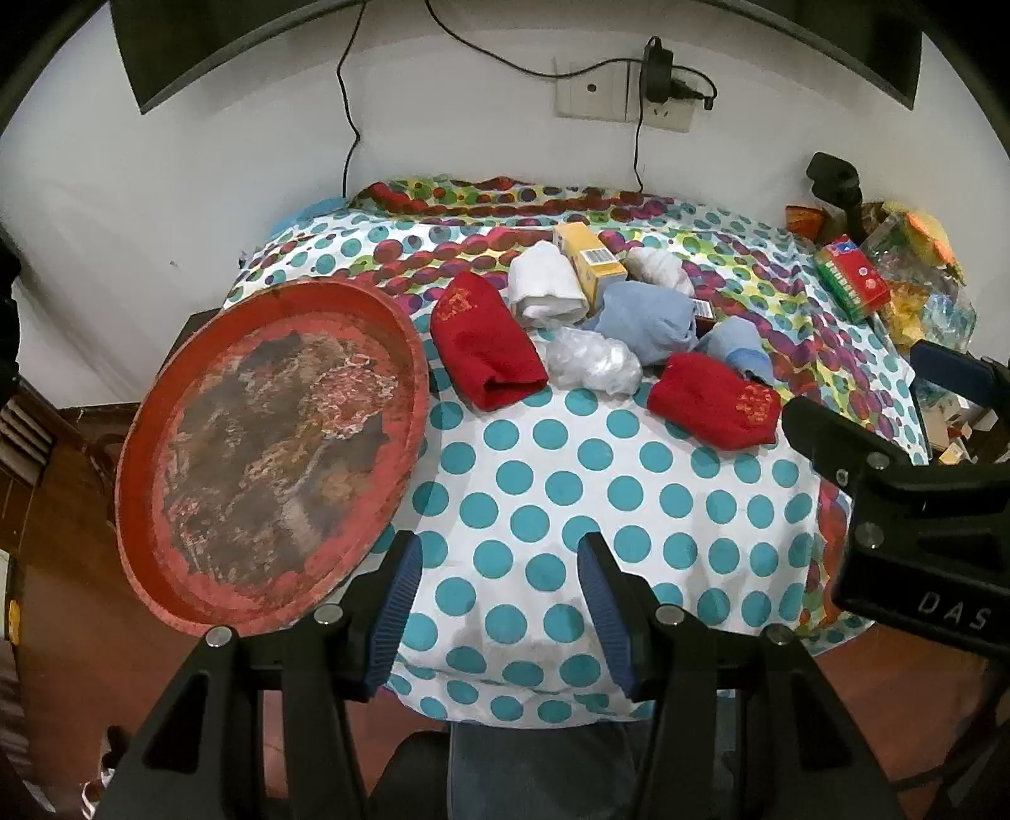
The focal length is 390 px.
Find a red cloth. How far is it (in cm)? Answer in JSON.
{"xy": [492, 363], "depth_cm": 26.0}
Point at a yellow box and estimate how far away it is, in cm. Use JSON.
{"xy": [591, 257], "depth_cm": 28.0}
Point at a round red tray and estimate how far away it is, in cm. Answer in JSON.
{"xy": [271, 445], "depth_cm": 27.2}
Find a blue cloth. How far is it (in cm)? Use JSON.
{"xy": [650, 317], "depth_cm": 24.7}
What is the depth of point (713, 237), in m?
0.36
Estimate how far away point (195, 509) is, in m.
0.25
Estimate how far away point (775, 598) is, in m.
0.18
